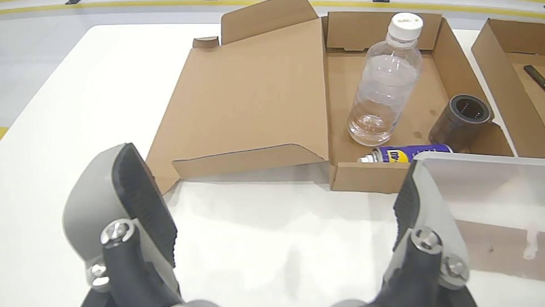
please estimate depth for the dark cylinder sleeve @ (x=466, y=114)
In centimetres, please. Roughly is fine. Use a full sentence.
The depth of the dark cylinder sleeve @ (x=466, y=114) is 35 cm.
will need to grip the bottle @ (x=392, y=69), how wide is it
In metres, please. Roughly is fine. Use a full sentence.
The span of the bottle @ (x=392, y=69) from edge to edge is 0.06 m.
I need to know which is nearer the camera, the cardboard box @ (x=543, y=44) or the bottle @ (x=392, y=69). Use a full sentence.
Comparing the cardboard box @ (x=543, y=44) and the bottle @ (x=392, y=69), the smaller distance from the camera belongs to the bottle.
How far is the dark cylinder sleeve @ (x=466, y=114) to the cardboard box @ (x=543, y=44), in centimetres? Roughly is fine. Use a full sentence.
The Euclidean distance from the dark cylinder sleeve @ (x=466, y=114) to the cardboard box @ (x=543, y=44) measures 31 cm.
